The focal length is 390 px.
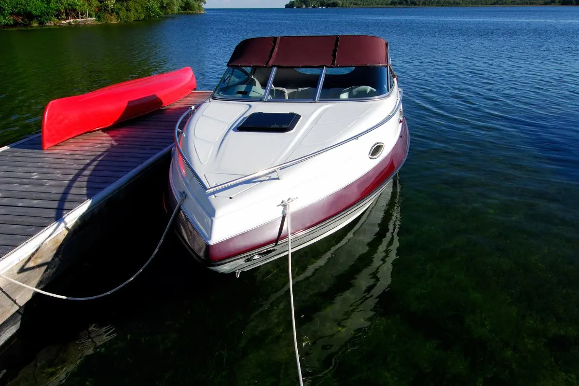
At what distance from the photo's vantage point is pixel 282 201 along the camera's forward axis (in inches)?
185

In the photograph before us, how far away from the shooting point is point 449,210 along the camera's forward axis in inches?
291

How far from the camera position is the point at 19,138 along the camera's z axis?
10836mm

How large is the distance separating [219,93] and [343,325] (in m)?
4.69

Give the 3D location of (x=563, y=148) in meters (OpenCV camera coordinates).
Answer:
(7.03, -1.14, 9.88)

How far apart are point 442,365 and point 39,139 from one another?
8.86m

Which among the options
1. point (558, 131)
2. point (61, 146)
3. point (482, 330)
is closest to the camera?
point (482, 330)

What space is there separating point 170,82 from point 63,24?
3947 cm

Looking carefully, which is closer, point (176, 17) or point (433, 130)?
point (433, 130)

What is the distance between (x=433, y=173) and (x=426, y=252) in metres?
3.14

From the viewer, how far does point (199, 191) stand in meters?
4.77

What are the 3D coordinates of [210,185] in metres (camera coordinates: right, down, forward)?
(-0.98, -0.10, 4.75)

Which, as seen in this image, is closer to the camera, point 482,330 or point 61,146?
point 482,330

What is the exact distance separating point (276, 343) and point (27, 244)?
3.46 meters

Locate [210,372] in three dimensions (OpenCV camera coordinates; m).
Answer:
(-0.90, 2.04, 4.39)

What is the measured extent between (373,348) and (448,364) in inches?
33.1

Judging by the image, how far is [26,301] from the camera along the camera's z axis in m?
5.12

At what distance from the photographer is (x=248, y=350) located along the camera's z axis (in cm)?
464

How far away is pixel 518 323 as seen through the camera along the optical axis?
16.1ft

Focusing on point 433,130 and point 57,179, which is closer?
point 57,179

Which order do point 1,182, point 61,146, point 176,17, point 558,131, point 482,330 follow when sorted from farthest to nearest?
point 176,17, point 558,131, point 61,146, point 1,182, point 482,330

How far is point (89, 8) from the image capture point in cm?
4550

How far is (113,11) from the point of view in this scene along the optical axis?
4825 cm
